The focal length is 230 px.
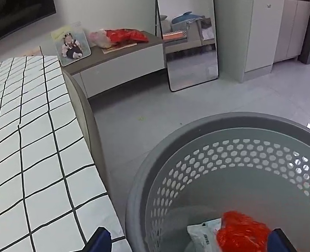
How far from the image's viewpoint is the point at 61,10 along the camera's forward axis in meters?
1.18

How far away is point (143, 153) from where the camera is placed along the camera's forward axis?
1.18m

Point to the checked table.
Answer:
(14, 129)

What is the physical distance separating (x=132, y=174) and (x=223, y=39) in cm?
116.9

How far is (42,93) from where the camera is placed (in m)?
0.33

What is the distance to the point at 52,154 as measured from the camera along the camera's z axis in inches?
8.84

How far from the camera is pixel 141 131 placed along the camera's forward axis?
1.31 m

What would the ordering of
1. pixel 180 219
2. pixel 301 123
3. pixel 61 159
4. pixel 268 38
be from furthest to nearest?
pixel 268 38 > pixel 301 123 > pixel 180 219 > pixel 61 159

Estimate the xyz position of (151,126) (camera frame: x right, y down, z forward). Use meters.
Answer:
(-0.022, 0.004, 1.337)

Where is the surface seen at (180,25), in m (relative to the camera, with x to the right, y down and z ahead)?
(0.143, -0.675, 1.415)

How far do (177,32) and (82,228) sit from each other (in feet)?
4.83

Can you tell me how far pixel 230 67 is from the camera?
1647mm

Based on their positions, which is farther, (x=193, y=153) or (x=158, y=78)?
(x=158, y=78)

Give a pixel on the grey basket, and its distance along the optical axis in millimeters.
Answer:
[264, 159], 296 millimeters

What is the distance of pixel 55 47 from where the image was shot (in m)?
1.25

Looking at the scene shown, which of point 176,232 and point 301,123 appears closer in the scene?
point 176,232

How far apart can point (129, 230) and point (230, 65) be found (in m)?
1.67

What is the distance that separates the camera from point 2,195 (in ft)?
0.63

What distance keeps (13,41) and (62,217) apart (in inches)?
54.42
